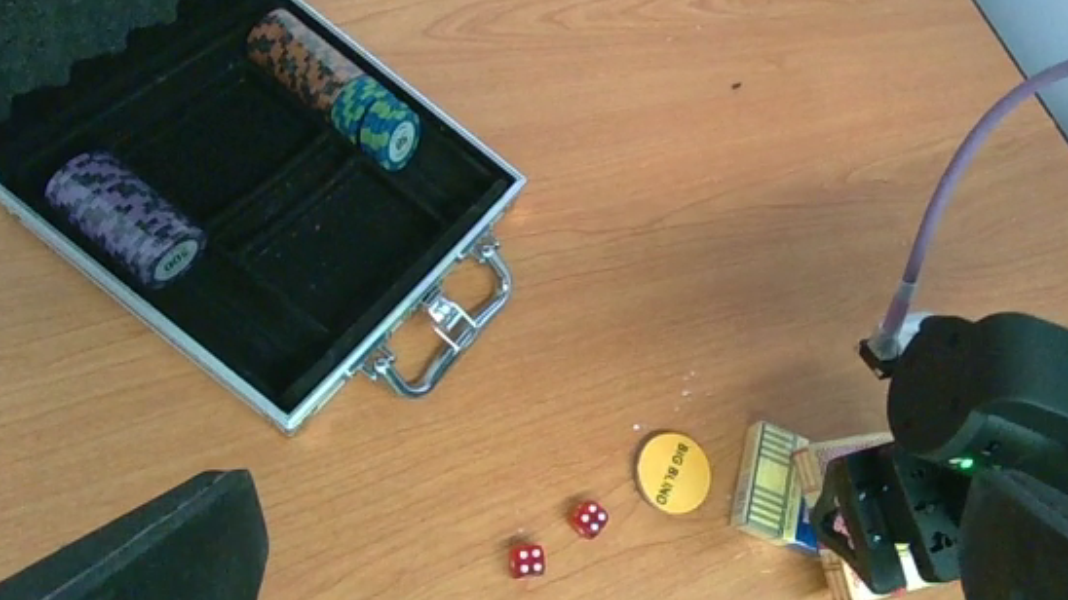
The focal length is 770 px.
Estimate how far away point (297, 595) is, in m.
0.374
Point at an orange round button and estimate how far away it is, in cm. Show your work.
Pixel: (673, 466)
Opposite edges: (673, 433), (673, 513)
Apparent size = 513 - 433 = 80 px
True size ≈ 4.7 cm
Distance = focal length · true size / apparent size = 770 · 4.7 / 80 = 45.2 cm
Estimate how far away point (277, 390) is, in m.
0.392
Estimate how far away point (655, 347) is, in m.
0.502
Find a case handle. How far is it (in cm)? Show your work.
Pixel: (460, 326)
Opposite edges: (423, 300), (471, 346)
Apparent size = √((471 - 423)² + (346 - 300)²) = 66 px
True size ≈ 3.9 cm
Distance = focal length · true size / apparent size = 770 · 3.9 / 66 = 45.5 cm
